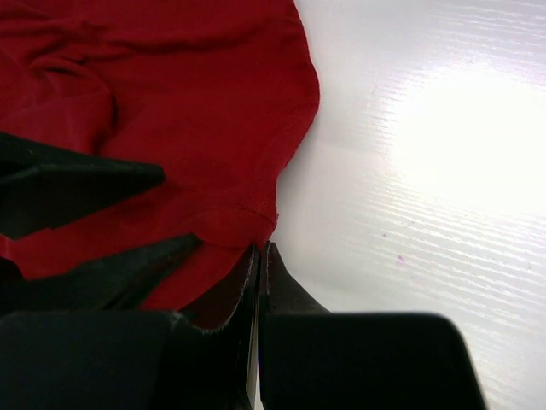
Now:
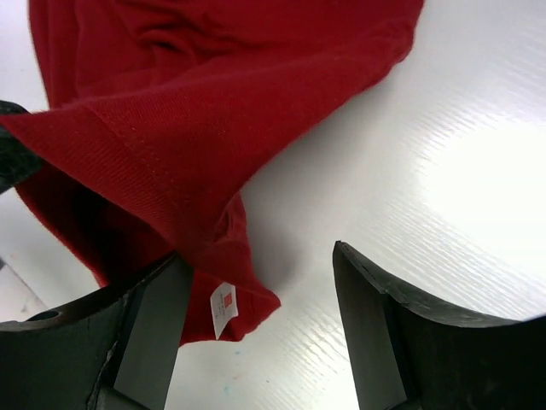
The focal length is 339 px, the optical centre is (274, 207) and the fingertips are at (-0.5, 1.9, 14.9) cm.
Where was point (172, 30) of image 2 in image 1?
[59, 51]
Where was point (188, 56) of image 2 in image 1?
[88, 78]
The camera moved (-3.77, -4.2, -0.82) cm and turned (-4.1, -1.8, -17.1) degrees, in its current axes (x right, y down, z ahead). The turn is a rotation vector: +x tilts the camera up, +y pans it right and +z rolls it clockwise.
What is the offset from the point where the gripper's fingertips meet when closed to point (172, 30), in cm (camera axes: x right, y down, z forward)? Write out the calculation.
In image 1: (59, 51)
Lens distortion: small
With the camera's turn undone = (59, 51) rotated by (4.1, 1.8, 17.1) degrees = (125, -33)
Shift in y = -33 - 30 = -63 px
Pixels from centre = -33 - 207 = -240 px
Depth = (focal length * move down - pixels from centre * move ahead) / shift = (339 * (-4.2) - (-240) * (-0.82)) / (-63) = (-1423.8 - 196.8) / (-63) = -1620.6 / (-63) = 25.7 cm
Right of the camera ≈ -7.8 cm
Down from the camera ≈ -13.6 cm
Offset = (right, down, depth) - fingertips = (-7.8, -13.6, 25.7) - (-0.5, 1.9, 14.9) = (-7.3, -15.5, 10.8) cm
Between the fingers? no
